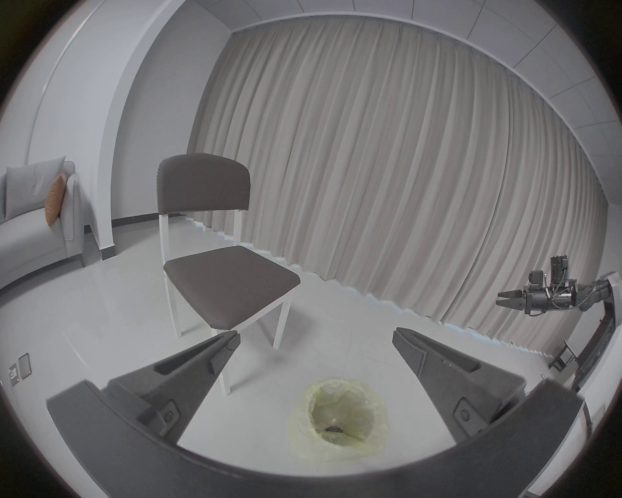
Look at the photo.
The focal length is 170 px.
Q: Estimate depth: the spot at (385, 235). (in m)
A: ~1.37 m
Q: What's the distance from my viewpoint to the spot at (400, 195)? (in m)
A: ~1.26 m
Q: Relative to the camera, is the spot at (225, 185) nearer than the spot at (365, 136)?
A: Yes
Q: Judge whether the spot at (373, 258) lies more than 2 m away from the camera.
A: No
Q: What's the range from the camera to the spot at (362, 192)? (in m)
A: ~1.41 m
